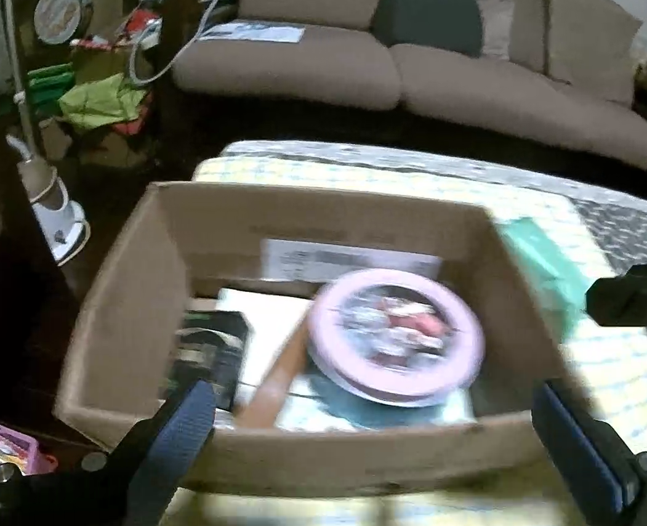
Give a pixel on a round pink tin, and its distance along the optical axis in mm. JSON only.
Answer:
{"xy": [397, 347], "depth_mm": 224}

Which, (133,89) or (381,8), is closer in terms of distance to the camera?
(133,89)

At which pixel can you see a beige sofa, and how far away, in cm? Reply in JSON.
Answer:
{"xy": [437, 61], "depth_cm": 100.3}

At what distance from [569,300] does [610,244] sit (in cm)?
26.3

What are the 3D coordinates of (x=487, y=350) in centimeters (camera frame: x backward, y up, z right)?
(-23.6, -6.0, 11.0)

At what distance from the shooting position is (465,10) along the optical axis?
1.07 m

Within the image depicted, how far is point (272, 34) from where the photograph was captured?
3.213 ft

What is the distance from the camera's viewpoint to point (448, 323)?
241 millimetres

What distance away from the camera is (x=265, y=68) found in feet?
2.84

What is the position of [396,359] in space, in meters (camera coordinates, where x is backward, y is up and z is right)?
(-0.219, -0.057, 0.043)

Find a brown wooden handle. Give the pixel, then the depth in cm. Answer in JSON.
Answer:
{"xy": [274, 384], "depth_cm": 23.9}

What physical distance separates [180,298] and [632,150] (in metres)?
1.44

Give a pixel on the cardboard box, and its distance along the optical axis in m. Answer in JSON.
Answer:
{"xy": [129, 301], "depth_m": 0.193}

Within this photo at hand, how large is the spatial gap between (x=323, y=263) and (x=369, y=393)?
107 millimetres

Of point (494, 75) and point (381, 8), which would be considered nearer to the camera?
point (494, 75)

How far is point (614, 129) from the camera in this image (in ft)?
3.14

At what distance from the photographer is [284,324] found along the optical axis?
28.5 cm

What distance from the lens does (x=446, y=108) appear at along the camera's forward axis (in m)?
0.91

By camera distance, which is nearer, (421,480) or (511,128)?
(421,480)

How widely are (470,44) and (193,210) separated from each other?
4.235ft

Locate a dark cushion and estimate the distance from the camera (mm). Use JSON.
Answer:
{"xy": [428, 18], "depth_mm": 1080}

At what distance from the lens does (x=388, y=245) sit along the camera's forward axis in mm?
269
